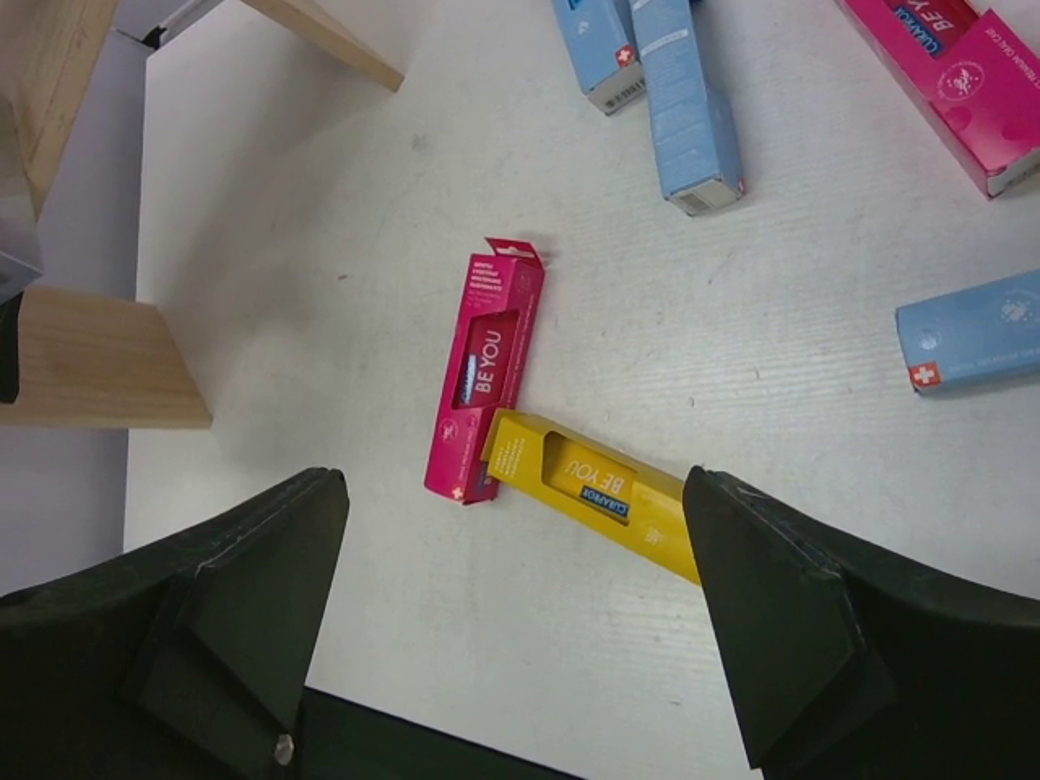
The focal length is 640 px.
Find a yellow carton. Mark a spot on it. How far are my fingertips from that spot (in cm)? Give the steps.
Where the fingertips would meet: pixel (503, 468), depth ≈ 14.9 cm
Yellow carton: pixel (626, 499), depth ≈ 34.9 cm
Ahead = object depth - fingertip depth = 34.9 - 14.9 = 20.0 cm
Right of the fingertips ≈ 6.3 cm
Down from the fingertips ≈ 4.2 cm
Total distance = sqrt(ahead^2 + right^2 + down^2) = sqrt(20.0^2 + 6.3^2 + 4.2^2) = 21.4 cm
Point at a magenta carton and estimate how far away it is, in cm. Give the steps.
Position in the image: (504, 280)
Edge pixels: (456, 499), (513, 240)
Size in the image = sqrt((513 - 456)^2 + (499 - 240)^2) = 265 px
Physical size ≈ 17.2 cm
Distance = focal length * physical size / size in the image = 640 * 17.2 / 265 = 41.5 cm
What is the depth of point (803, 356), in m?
0.326
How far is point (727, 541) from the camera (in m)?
0.121
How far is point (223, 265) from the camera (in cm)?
66.7
